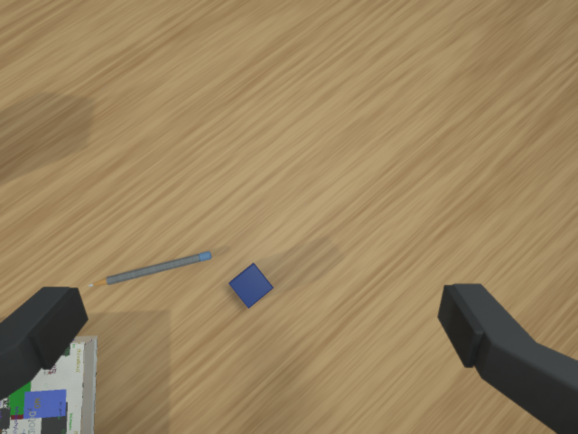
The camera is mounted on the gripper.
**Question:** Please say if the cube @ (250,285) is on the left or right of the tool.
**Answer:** In the photo, the cube @ (250,285) is found to the left of the gripper.

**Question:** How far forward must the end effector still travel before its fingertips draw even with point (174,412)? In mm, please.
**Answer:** To be level with point (174,412), the gripper must still advance 108 mm.

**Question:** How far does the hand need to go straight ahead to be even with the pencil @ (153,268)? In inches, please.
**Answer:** Projected onto the approach axis, the distance from the fingertips to the pencil @ (153,268) comes to 6.4 in.

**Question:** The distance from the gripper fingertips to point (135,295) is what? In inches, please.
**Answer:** Straight-line range from the fingertips to point (135,295): 9.0 in.

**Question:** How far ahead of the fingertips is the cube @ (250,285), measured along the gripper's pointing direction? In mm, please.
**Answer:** In the pointing direction, the distance still to close between the jaws and the cube @ (250,285) is 149 mm.

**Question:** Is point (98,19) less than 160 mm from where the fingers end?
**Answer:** No

